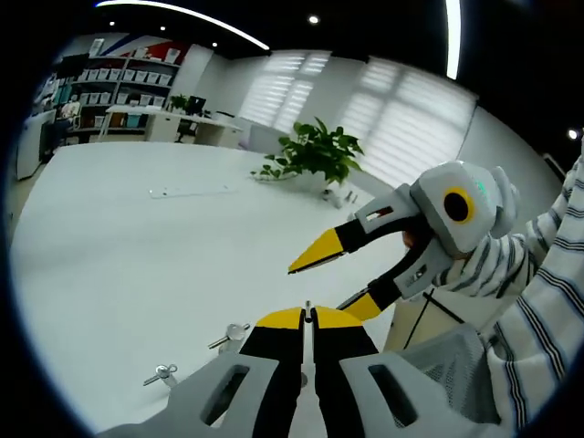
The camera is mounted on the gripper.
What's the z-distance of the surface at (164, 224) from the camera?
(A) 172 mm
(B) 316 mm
(B) 316 mm
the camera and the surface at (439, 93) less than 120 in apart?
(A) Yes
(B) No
(A) Yes
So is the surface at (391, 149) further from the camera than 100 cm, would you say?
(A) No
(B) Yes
(B) Yes
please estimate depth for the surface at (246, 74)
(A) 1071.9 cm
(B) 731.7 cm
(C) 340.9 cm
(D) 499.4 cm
(C) 340.9 cm
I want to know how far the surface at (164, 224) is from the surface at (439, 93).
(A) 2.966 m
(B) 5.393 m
(A) 2.966 m
